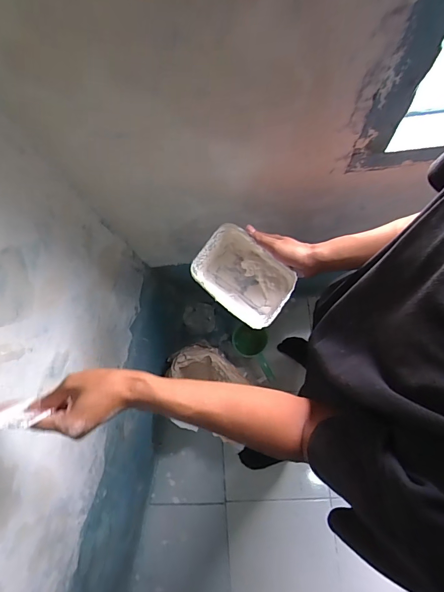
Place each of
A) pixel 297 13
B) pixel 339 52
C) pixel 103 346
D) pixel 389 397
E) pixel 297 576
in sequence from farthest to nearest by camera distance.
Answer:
pixel 297 576
pixel 103 346
pixel 339 52
pixel 297 13
pixel 389 397

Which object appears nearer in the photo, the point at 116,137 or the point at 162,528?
the point at 116,137

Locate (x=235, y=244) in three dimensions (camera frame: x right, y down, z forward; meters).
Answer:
(0.025, -0.096, 0.678)

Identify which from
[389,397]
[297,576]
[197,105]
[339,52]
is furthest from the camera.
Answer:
[297,576]

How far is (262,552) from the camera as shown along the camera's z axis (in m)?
1.338

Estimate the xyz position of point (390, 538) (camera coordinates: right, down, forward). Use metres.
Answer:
(0.116, 0.167, 0.251)

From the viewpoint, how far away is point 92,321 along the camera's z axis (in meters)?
0.792

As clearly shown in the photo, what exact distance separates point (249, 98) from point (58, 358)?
521mm

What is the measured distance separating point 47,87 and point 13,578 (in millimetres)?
757

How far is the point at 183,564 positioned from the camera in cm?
132.9

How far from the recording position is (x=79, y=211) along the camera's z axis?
66.2 cm

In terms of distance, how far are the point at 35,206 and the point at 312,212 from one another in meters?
0.526

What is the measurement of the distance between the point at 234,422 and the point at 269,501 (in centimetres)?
111.2

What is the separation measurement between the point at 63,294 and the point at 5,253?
0.170 m

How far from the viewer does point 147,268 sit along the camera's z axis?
1.034 metres

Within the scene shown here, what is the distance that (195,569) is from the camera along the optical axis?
132.6 cm

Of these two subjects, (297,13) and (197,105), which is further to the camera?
(197,105)

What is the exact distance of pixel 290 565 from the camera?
4.366 feet

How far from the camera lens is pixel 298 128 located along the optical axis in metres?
0.523

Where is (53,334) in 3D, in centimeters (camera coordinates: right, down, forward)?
(-29.6, 6.7, 64.0)

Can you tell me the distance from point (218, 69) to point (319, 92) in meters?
0.135

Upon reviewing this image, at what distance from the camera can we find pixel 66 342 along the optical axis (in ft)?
2.255

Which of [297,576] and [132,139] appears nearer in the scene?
[132,139]
